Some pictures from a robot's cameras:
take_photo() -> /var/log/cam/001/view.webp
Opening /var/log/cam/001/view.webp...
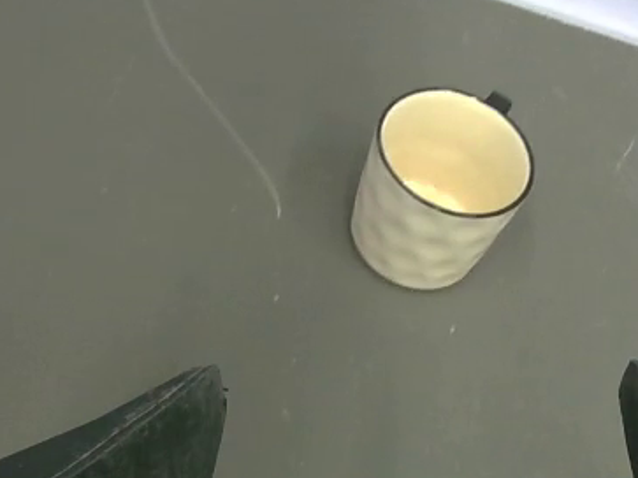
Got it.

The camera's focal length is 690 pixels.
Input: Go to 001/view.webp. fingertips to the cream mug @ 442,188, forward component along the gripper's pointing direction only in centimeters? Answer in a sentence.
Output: The approach depth from the fingertips to the cream mug @ 442,188 is about 24.3 centimeters.
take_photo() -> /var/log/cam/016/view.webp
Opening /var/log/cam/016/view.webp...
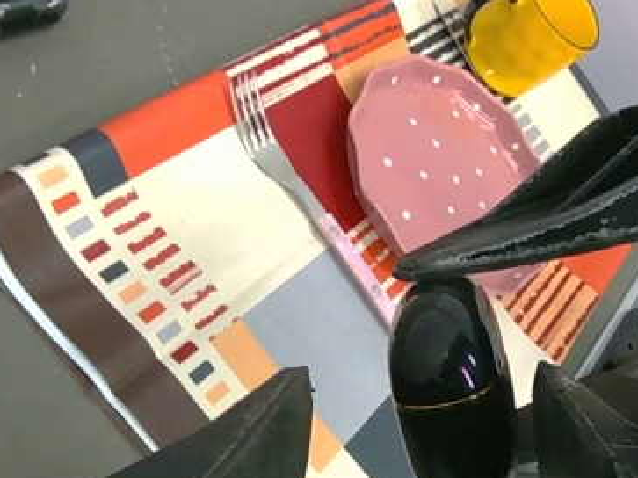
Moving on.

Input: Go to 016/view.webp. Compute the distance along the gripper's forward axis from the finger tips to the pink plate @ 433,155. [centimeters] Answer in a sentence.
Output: Counting only the direction the gripper points, the pink plate @ 433,155 is ahead of the jaw tips by 33.7 centimeters.
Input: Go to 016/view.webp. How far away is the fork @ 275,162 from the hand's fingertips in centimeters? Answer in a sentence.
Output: From the end effector fingertips to the fork @ 275,162 it is 32.1 centimeters.
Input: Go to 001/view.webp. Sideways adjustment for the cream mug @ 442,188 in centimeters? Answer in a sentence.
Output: The lateral shift required before the jaws line up with the cream mug @ 442,188 is 1.3 centimeters right.
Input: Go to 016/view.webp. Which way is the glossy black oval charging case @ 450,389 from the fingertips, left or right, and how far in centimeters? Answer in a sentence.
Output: Laterally, the glossy black oval charging case @ 450,389 lies away from the gripper tips by 0.6 centimeters right.
